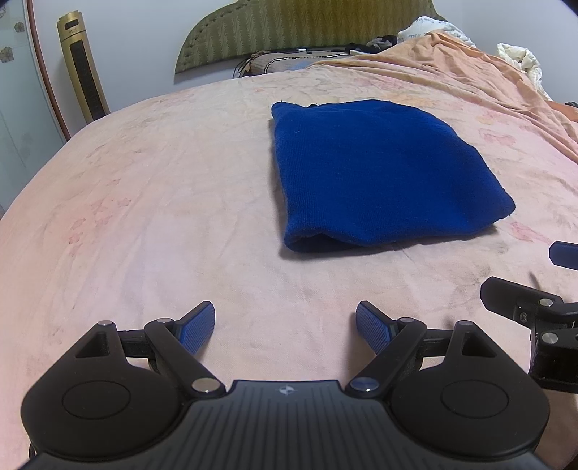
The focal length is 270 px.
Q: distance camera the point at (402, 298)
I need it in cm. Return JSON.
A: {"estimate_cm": 16.1}
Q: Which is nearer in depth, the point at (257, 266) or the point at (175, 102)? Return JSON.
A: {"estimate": "point at (257, 266)"}
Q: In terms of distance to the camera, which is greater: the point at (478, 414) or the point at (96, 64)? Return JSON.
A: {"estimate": "point at (96, 64)"}
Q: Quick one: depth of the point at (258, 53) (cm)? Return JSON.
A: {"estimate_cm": 118.6}
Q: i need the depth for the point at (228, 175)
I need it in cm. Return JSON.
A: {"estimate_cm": 28.2}
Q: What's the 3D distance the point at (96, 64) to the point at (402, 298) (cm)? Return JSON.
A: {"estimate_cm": 161.9}
